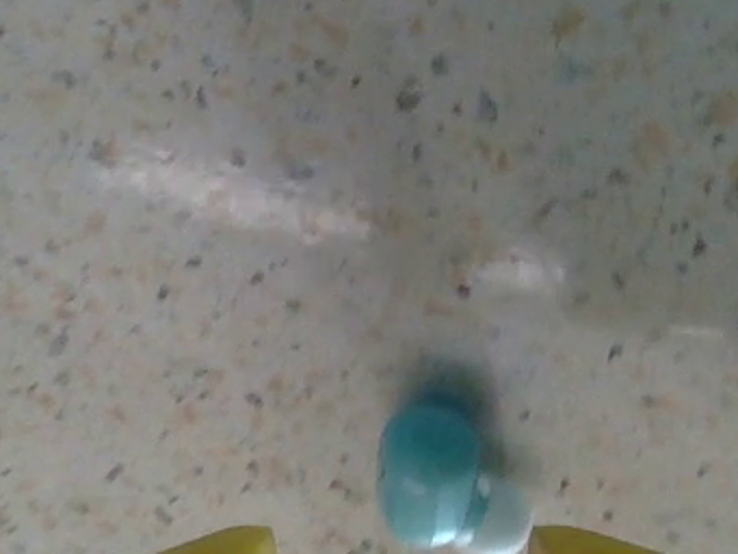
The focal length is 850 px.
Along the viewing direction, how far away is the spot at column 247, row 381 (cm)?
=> 13.4
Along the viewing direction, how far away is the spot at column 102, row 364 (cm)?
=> 14.0
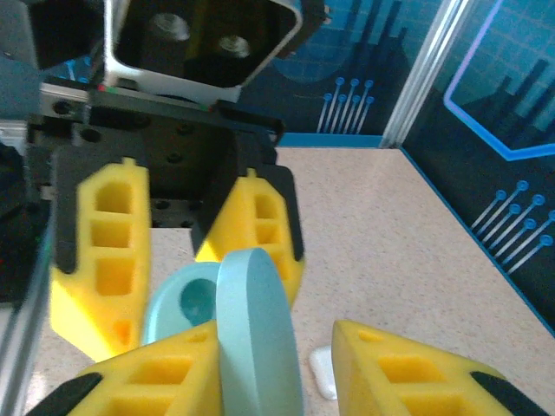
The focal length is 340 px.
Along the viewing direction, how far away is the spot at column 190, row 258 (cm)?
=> 49.9
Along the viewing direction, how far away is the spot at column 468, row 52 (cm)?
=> 68.4
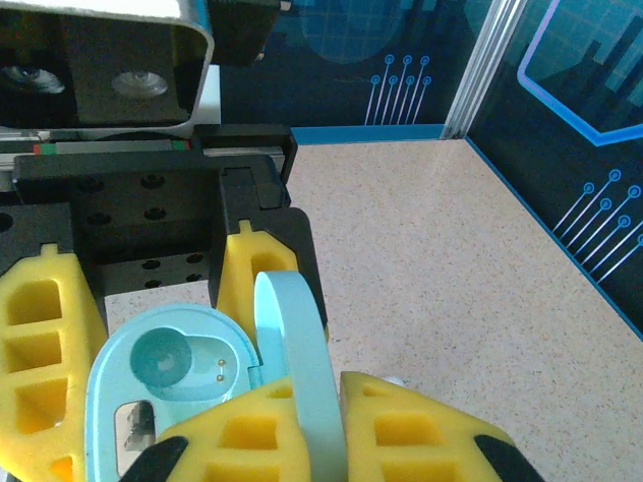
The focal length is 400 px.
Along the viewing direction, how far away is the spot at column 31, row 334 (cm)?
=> 9.0
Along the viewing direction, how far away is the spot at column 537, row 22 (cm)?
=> 66.9
